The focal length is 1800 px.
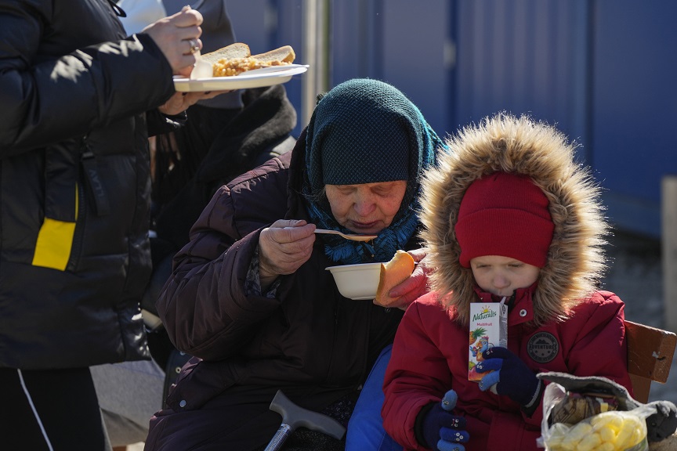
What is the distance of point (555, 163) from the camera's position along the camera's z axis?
4055mm

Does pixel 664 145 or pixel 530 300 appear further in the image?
pixel 664 145

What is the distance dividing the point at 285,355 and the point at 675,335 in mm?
1066

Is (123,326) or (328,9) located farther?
(328,9)

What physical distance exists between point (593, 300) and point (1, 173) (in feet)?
5.04

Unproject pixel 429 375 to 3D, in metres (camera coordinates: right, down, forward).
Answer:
(0.21, 0.35, 4.22)

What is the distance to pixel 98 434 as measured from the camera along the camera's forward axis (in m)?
4.99

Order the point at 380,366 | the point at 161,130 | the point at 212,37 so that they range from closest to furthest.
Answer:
1. the point at 380,366
2. the point at 161,130
3. the point at 212,37

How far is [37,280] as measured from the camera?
4645 mm

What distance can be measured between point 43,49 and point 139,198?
0.59 metres

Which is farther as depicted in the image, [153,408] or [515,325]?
[153,408]

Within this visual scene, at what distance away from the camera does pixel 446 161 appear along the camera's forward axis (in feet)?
14.1

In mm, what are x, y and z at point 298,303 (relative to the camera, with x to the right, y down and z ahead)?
(-105, 204, 4703)

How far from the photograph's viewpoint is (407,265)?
4.44 m

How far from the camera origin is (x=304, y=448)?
4.53 metres

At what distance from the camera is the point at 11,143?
439cm

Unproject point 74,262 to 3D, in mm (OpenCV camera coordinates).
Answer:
(-692, 98, 4727)

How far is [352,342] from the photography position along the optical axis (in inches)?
186

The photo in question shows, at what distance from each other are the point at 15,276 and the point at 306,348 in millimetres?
767

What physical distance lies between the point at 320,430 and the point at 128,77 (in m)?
1.04

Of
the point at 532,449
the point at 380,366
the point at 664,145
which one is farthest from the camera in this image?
the point at 664,145

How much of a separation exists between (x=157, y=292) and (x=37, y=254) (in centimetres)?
141

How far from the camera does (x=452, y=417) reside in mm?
3859
